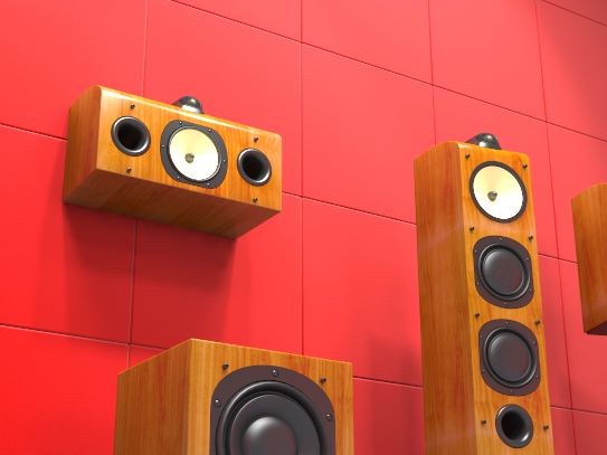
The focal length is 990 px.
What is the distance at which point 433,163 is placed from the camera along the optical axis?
259 cm

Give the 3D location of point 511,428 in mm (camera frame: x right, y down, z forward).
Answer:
(484, 470, 2332)

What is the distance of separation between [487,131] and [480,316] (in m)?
1.14

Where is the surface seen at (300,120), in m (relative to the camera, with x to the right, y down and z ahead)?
(-0.01, -0.31, 2.91)

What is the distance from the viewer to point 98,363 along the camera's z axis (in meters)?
2.33

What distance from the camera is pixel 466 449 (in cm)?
225

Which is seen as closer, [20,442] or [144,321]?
[20,442]

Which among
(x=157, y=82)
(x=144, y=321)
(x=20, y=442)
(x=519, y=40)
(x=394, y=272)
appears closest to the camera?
(x=20, y=442)

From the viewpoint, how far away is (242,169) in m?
2.44

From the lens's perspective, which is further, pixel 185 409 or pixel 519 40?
pixel 519 40

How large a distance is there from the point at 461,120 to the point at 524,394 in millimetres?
1212

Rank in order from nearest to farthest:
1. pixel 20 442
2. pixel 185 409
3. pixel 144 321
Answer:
pixel 185 409 < pixel 20 442 < pixel 144 321

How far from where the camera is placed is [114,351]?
2.36m

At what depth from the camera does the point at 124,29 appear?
8.76ft

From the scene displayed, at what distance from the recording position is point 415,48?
10.7ft

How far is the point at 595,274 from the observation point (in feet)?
9.19

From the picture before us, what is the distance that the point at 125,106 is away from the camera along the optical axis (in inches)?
91.4

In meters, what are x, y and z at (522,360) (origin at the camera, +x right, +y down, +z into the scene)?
(0.51, 0.31, 2.33)

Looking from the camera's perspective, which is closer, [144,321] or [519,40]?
[144,321]

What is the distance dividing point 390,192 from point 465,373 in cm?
84

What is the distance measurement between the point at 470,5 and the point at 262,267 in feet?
4.47

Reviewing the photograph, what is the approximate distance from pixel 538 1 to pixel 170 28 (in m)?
1.55

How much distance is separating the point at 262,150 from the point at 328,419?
0.84 m
